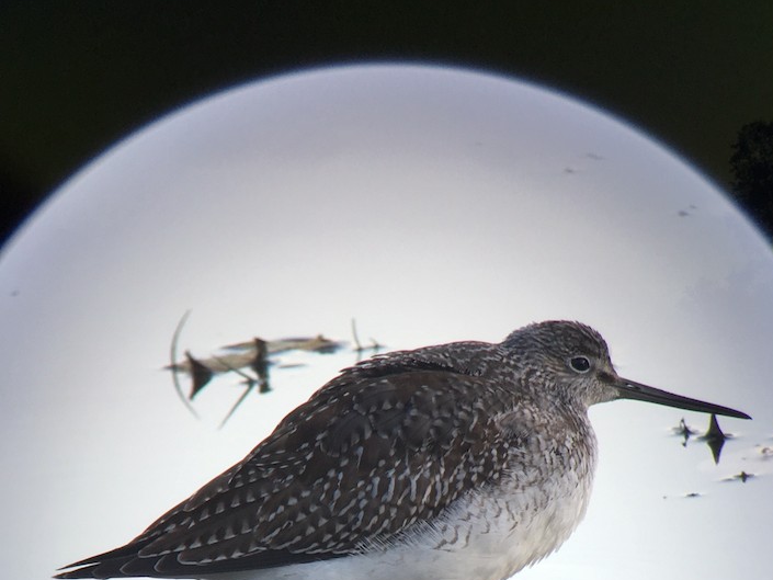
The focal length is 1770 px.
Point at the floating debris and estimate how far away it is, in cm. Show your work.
Pixel: (246, 363)
Edge pixels: (167, 371), (381, 344)
Size in the image = sqrt((381 - 167)^2 + (371 - 344)^2) = 216 px
Physical size: about 9.0 cm
Distance = focal length * physical size / size in the image = 1770 * 9.0 / 216 = 73.8 cm
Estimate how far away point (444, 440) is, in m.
0.762
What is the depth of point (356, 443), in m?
0.762
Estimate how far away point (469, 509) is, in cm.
75.1
